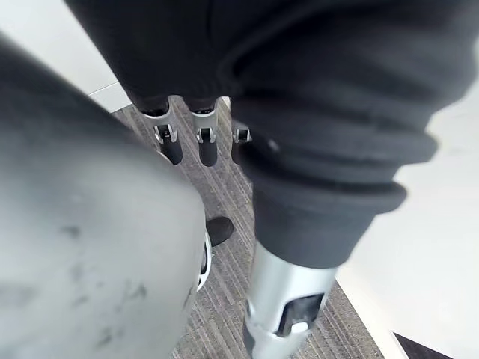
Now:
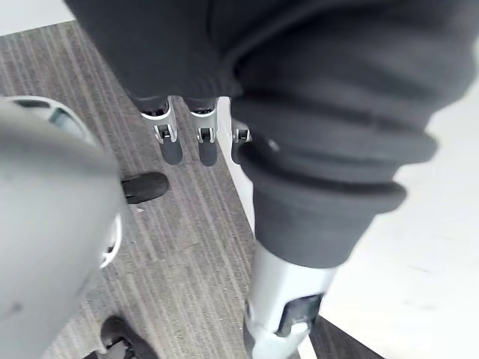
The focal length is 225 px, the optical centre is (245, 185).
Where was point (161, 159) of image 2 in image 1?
[222, 204]
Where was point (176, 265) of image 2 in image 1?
hidden
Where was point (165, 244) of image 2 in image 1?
[239, 285]
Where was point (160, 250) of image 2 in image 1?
[235, 292]
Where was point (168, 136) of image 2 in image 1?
on the gripper
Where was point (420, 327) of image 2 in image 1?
out of view
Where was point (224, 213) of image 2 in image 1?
hidden
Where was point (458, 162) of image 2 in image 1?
out of view
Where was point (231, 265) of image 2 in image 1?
hidden
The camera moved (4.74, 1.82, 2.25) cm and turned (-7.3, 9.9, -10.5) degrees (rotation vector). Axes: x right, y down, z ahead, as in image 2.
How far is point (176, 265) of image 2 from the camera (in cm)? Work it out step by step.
Same point in image 1: hidden, so can't triangulate
Depth by eye ≈ 60.1 cm
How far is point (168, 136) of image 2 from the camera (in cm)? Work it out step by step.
Same point in image 1: it moves with the camera, so can't triangulate
Depth by eye ≈ 16.4 cm
